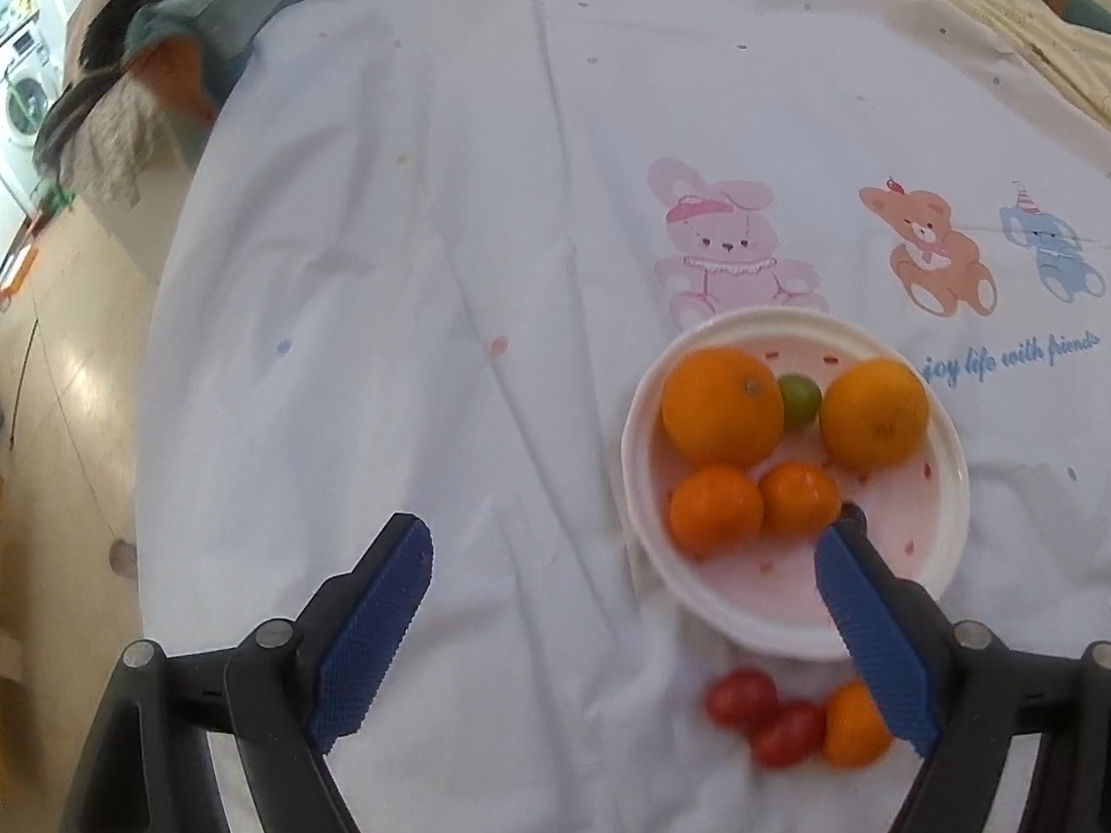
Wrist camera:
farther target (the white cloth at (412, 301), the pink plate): the white cloth
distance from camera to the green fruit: 10.9 inches
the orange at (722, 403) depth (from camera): 9.4 inches
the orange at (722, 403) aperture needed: 2.3 inches
